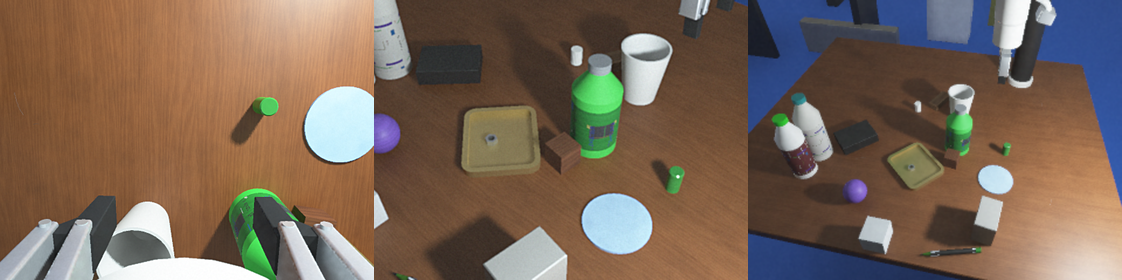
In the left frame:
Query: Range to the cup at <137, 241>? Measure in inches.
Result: Roughly 14.1 in
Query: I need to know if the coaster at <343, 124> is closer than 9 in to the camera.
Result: Nope
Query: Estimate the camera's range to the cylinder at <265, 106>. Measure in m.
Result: Roughly 0.306 m
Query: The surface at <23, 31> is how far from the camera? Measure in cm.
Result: Roughly 32.9 cm
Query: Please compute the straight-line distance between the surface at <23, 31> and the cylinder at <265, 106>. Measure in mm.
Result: Roughly 286 mm
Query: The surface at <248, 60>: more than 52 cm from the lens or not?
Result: Nope
